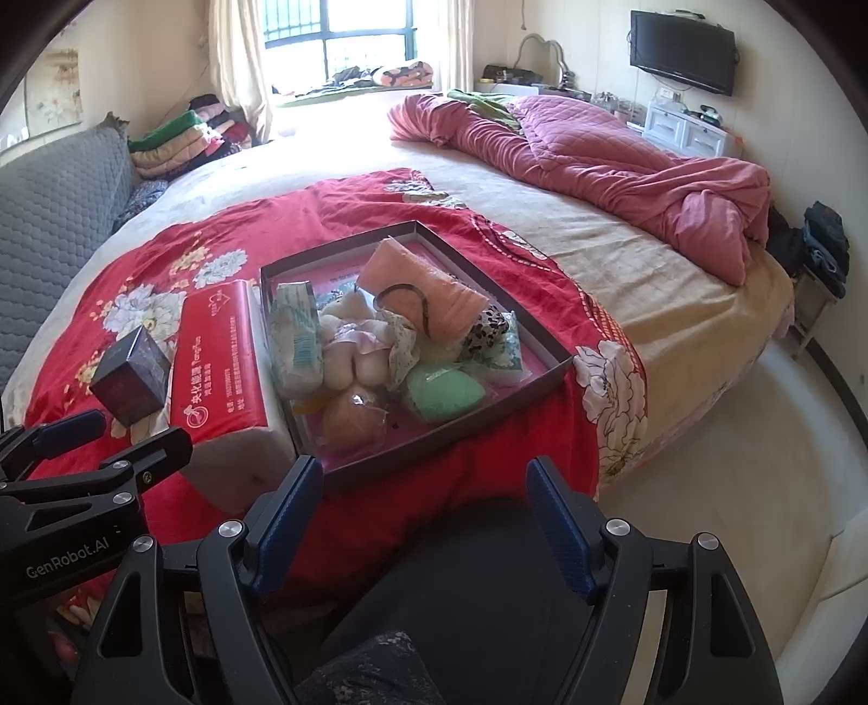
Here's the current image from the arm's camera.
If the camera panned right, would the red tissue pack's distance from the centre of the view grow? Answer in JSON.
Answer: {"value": "yes"}
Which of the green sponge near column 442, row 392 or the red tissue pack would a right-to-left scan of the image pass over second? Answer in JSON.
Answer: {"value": "the red tissue pack"}
